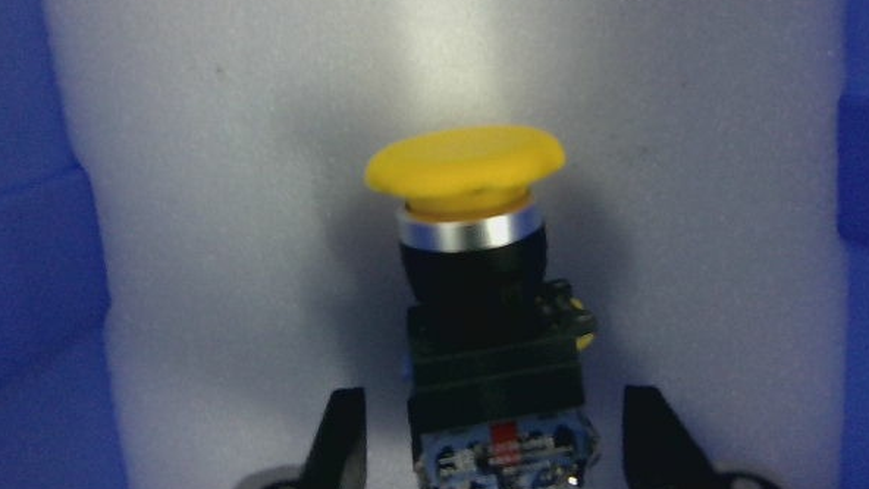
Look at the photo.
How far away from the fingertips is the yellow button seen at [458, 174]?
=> about 6.3 cm
